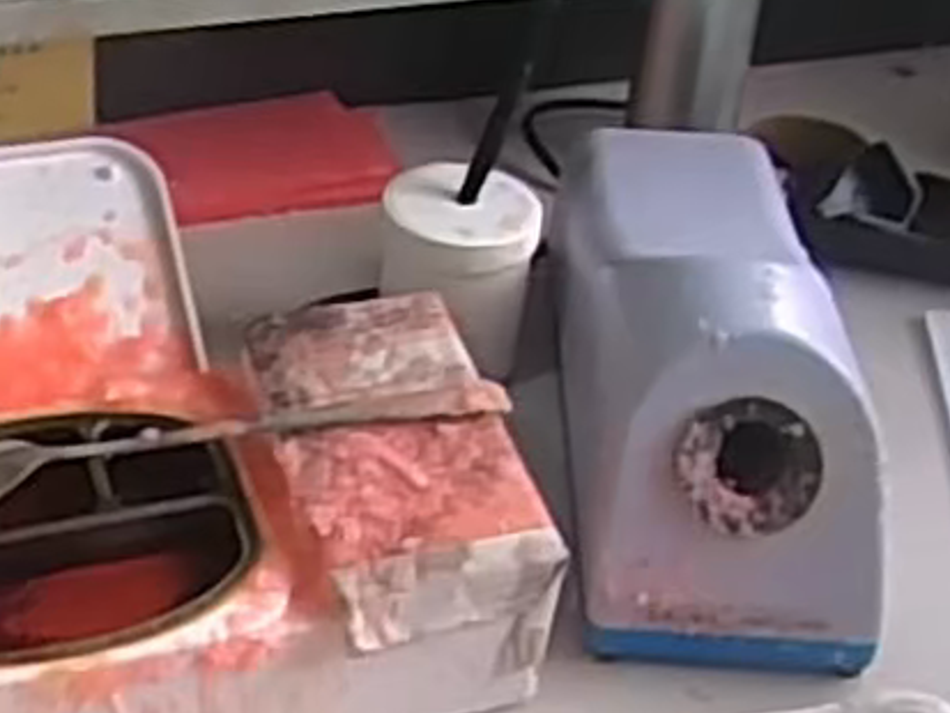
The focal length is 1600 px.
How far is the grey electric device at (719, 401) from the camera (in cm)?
53.9
